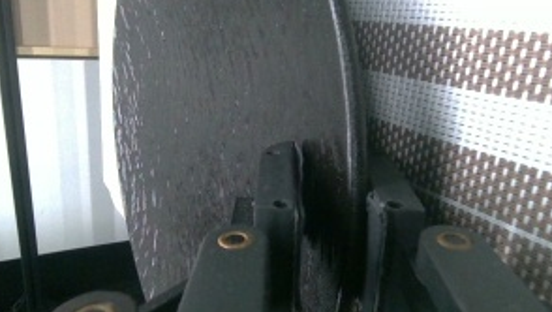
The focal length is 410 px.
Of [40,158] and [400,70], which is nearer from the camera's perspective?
[400,70]

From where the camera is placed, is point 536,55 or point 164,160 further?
point 164,160

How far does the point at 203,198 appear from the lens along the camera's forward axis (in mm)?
169

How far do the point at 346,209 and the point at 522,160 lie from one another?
0.107 feet

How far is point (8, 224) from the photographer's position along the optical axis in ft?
4.130

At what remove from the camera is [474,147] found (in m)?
0.079

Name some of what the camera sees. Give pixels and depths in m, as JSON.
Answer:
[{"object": "plate", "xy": [230, 98], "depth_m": 0.139}, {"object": "mat", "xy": [519, 89], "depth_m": 0.071}]

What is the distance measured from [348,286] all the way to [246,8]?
76 mm

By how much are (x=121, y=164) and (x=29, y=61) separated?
1206 mm

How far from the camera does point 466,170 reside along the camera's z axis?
81 mm

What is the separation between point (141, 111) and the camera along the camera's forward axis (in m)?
0.219

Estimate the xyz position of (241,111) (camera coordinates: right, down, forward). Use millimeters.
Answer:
(-11, -14, 130)

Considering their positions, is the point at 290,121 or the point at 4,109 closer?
the point at 290,121

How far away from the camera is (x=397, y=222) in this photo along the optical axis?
69 mm

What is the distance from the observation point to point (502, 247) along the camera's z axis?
7.5 cm

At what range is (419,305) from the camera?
0.214ft

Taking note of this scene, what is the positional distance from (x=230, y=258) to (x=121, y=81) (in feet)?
0.637

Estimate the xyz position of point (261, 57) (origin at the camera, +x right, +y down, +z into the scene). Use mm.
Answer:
(-4, -26, 108)
